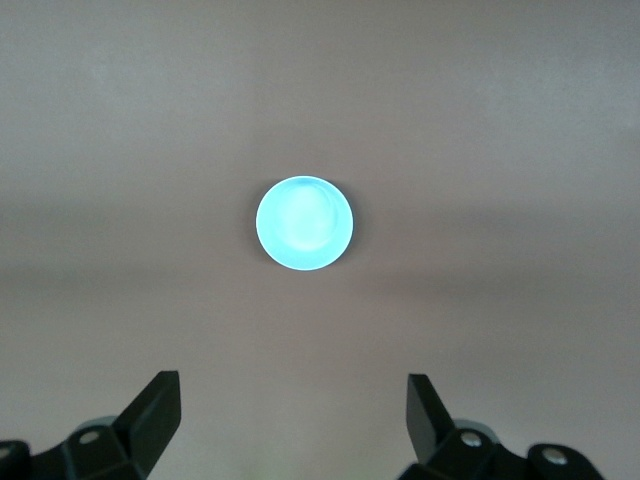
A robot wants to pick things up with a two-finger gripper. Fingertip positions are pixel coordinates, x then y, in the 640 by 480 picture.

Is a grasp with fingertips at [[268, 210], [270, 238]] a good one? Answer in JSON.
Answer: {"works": false, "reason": "too_narrow"}

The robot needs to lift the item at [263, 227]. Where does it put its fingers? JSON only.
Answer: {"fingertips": [[329, 224], [357, 230]]}

